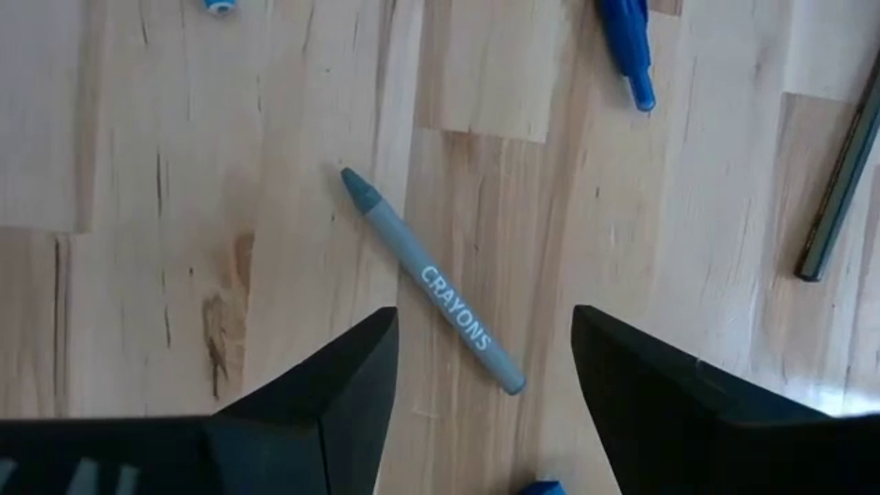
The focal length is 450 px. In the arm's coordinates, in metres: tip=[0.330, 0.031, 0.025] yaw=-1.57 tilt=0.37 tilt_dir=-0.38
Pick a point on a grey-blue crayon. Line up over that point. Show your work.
Grey-blue crayon: at (433, 281)
Spot straight below the gripper: (468, 305)
Gap right in the picture: about -0.011 m
Gap up in the picture: about 0.008 m
Picture right, in the arm's axes = (cos(yaw), sin(yaw)) = (cos(-1.57), sin(-1.57)) = (0.001, -1.000)
Picture up, in the arm's axes = (-sin(yaw), cos(yaw)) = (1.000, 0.001)
Move = gap right * picture right + gap up * picture up = -0.011 * (0.001, -1.000) + 0.008 * (1.000, 0.001) = (0.008, 0.011) m
Target = tip + move = (0.330, 0.031) + (0.008, 0.011) = (0.338, 0.042) m
Distance to move = sqrt(0.008^2 + 0.011^2) = 0.014 m
Lined up before moving (within 0.02 m)? 0.014 < 0.02, so yes
